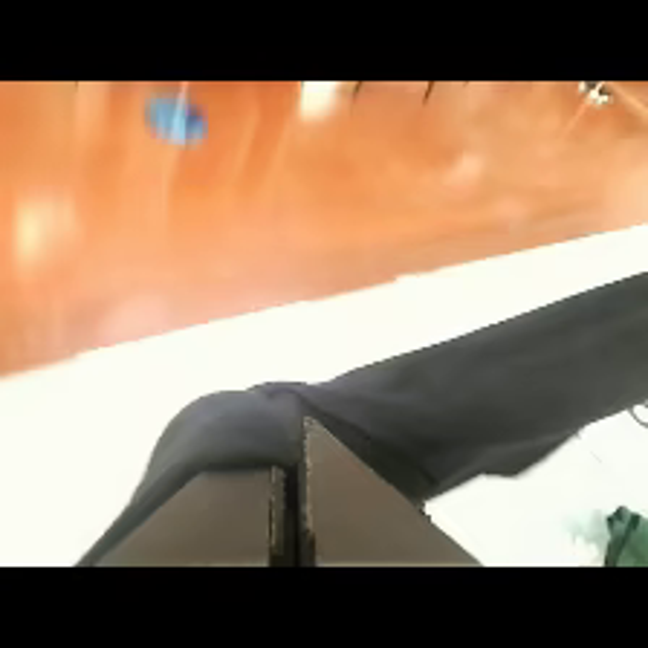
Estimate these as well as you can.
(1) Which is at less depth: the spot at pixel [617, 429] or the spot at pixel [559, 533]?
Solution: The spot at pixel [559, 533].
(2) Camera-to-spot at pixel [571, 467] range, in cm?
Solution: 94.0 centimeters.
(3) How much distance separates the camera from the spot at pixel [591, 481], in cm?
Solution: 93.2 centimeters.
